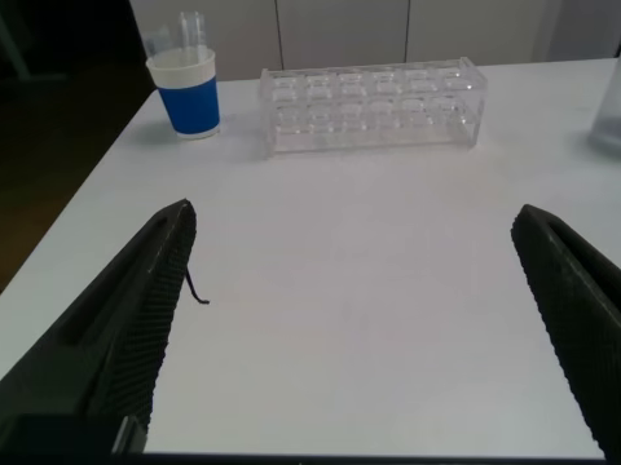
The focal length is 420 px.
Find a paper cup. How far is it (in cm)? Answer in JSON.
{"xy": [185, 83], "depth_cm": 47.1}
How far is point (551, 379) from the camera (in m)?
0.26
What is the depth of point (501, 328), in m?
0.29
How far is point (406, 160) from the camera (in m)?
0.45
